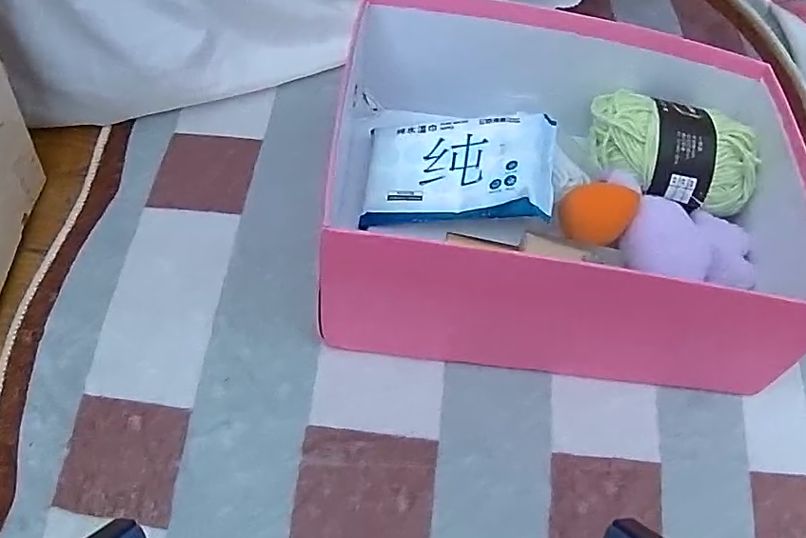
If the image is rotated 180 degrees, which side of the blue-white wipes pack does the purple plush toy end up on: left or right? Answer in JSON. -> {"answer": "left"}
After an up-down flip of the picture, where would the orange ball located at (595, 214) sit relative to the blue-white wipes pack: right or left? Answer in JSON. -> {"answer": "right"}
